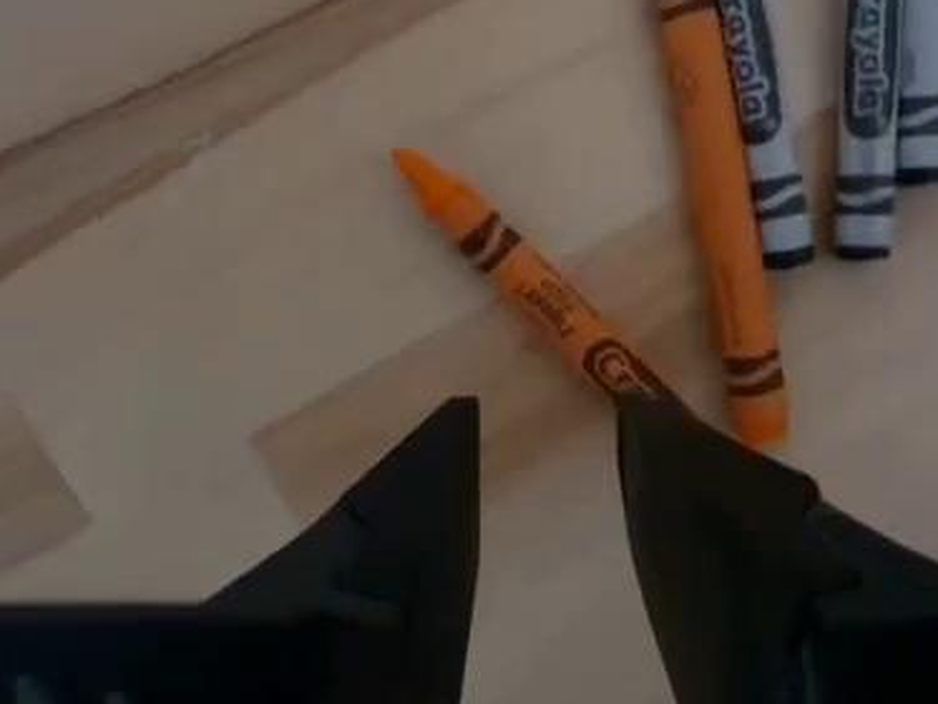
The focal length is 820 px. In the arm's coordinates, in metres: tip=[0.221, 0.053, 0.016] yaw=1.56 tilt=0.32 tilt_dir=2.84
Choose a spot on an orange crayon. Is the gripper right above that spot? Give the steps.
Orange crayon: at (519, 267)
Going straight down, the gripper lands at: (528, 391)
Error right in the image ≈ -0.003 m
Error up in the image ≈ 0.021 m
Image right, in the arm's axes = (cos(yaw), sin(yaw)) = (cos(1.56), sin(1.56)) = (0.011, 1.000)
Image up, in the arm's axes = (-sin(yaw), cos(yaw)) = (-1.000, 0.011)
Move = error right * image right + error up * image up = -0.003 * (0.011, 1.000) + 0.021 * (-1.000, 0.011) = (-0.021, -0.003) m
Target = tip + move = (0.221, 0.053) + (-0.021, -0.003) = (0.200, 0.050) m
Length of the move = sqrt((-0.021)^2 + (-0.003)^2) = 0.021 m
Lined up (within 0.02 m)? 0.021 >= 0.02, so no
